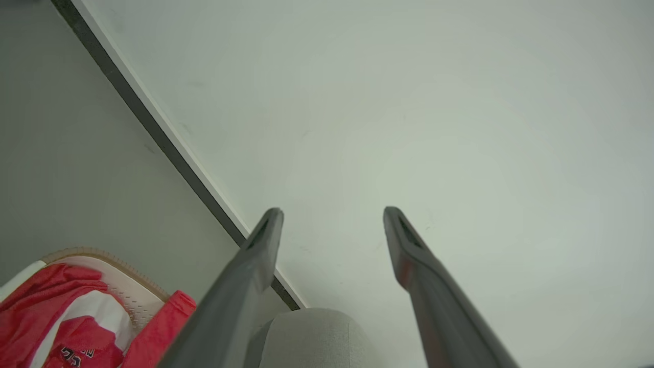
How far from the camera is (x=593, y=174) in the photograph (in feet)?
2.095

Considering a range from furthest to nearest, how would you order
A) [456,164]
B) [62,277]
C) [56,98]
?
1. [456,164]
2. [56,98]
3. [62,277]

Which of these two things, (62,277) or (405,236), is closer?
(405,236)

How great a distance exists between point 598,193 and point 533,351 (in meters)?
0.850

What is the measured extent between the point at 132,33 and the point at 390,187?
0.707 m

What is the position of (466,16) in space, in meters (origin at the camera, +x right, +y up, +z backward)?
(0.278, 0.358, -0.480)

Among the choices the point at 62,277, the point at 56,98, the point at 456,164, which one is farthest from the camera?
the point at 456,164

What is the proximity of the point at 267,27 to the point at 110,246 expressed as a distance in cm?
53.9

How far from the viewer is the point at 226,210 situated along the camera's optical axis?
29.33 inches

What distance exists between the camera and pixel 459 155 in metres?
0.636

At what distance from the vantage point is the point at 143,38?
51.7 cm

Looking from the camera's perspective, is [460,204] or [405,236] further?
[460,204]

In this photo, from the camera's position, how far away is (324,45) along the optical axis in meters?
0.518

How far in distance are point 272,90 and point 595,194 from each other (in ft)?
3.043

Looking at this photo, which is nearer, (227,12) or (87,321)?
(87,321)

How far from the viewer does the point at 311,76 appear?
552mm

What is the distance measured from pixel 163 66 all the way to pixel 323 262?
716 millimetres

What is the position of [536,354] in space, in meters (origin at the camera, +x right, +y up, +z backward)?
(0.964, -0.736, -1.088)

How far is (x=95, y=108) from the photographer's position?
20.33 inches

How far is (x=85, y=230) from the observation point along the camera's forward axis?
43.5cm

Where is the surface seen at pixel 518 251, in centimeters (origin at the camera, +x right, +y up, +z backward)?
(62.8, -18.6, -79.8)

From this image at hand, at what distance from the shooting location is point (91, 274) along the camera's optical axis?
32.4 cm

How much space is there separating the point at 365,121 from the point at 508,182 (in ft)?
1.429
